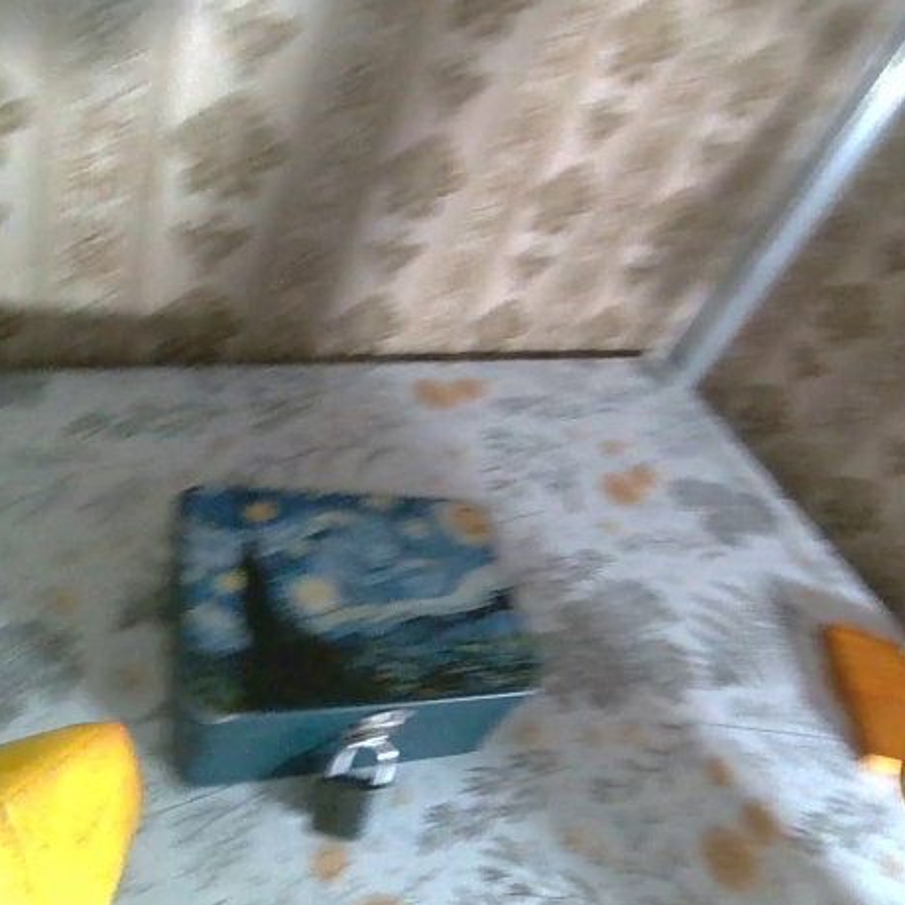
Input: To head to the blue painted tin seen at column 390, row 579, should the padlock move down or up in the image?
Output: up
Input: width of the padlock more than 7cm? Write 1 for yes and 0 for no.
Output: 0
